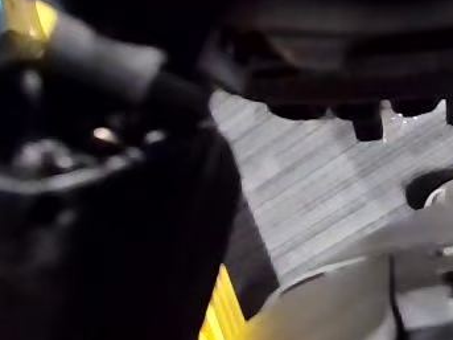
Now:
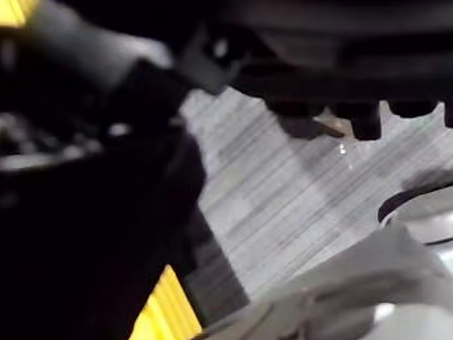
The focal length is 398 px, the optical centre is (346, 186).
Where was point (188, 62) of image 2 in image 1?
on the gripper
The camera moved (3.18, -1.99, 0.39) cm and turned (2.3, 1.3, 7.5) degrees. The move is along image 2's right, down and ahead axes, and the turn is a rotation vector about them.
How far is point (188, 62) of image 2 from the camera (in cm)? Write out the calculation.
In image 1: it moves with the camera, so can't triangulate
Depth ~ 5.8 cm
